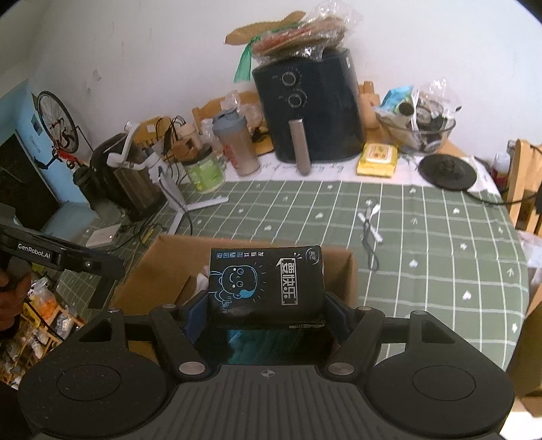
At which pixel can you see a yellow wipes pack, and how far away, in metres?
(378, 159), 0.531 metres

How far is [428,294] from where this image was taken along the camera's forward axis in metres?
0.32

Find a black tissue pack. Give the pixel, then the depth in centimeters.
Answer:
(266, 281), 13.5 centimeters

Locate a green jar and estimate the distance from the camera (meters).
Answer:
[205,171], 0.666 meters

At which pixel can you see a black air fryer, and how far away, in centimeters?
(315,112), 53.6 centimeters

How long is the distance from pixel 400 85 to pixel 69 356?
3.109 ft

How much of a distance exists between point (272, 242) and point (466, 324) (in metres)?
0.38

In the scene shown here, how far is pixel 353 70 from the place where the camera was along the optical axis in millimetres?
534

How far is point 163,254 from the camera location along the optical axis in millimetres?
338

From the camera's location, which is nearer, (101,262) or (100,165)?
(101,262)

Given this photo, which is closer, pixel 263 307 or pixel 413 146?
pixel 263 307

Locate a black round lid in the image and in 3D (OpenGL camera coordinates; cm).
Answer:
(447, 171), at (41.4, 14.8, -46.6)

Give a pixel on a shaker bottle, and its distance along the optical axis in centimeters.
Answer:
(235, 146), 62.6 centimeters

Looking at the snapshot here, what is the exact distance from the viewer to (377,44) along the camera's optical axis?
58.7 cm

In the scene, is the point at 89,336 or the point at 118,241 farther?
the point at 118,241

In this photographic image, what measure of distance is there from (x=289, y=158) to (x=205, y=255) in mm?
448

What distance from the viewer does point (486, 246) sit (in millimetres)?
329

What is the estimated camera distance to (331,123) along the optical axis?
1.810 ft

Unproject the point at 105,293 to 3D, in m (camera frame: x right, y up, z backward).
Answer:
(-0.398, -0.141, -0.527)

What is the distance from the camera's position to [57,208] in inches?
127.99

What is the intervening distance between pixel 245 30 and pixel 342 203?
0.47 metres

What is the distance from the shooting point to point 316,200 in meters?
0.55

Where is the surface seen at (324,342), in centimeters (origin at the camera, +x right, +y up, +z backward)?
(6.2, -11.4, -25.4)
